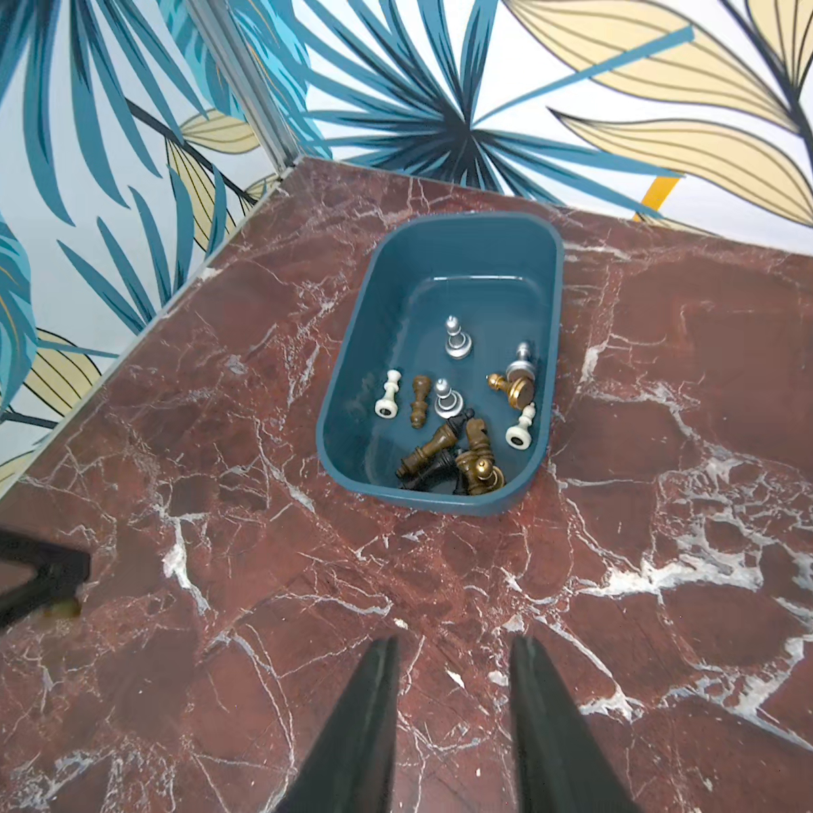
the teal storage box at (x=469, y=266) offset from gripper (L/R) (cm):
1.5 to the right
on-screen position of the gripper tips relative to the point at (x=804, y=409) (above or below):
below
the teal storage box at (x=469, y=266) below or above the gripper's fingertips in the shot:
above
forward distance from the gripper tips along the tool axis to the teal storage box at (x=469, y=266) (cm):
38.8
